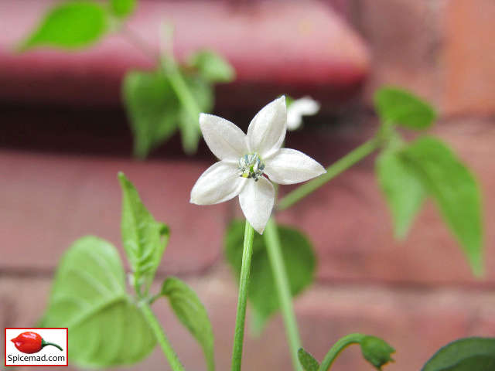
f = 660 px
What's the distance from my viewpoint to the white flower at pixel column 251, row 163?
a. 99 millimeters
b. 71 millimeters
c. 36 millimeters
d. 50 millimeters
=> a. 99 millimeters
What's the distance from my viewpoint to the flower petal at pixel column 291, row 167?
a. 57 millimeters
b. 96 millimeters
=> b. 96 millimeters
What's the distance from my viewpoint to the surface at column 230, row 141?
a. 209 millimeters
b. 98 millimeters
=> b. 98 millimeters
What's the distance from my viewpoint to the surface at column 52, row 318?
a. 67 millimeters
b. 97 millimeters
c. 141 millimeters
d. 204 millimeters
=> c. 141 millimeters
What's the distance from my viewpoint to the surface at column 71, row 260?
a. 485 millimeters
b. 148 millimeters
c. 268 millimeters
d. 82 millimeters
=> b. 148 millimeters
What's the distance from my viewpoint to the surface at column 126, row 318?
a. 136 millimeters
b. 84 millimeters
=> a. 136 millimeters
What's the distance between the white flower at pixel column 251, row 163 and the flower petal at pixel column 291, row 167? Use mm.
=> 6 millimeters
